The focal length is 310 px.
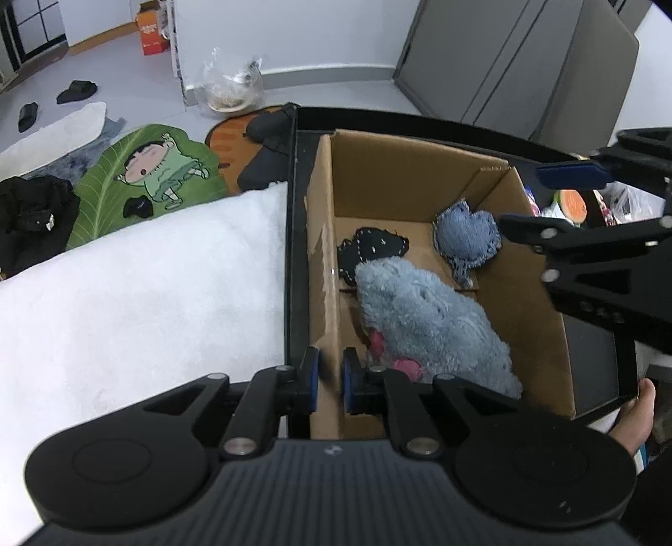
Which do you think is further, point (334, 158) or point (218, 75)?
point (218, 75)

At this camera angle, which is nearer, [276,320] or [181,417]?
[181,417]

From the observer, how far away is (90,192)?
73.5cm

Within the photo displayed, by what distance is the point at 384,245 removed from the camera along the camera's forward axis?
24.7cm

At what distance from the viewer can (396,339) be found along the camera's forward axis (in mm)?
176

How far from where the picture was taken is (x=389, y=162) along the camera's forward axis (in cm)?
21.3

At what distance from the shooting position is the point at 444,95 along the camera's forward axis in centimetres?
102.7

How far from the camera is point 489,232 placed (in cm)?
23.1

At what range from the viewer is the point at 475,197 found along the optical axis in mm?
244

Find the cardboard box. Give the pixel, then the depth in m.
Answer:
(413, 176), 0.226 m

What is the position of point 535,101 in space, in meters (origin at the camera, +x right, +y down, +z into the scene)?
(0.634, -0.550, 0.693)

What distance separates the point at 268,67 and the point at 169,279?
3.670 ft

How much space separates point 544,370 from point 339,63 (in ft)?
4.368

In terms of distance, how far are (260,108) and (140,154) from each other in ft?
1.496

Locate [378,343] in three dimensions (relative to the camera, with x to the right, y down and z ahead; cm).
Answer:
(3.0, 4.0, 19.2)

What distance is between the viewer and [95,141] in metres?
0.820

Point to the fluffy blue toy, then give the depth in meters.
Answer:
(424, 323), 0.165 meters

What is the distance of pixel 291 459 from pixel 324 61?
1361 millimetres

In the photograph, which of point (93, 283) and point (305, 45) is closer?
point (93, 283)
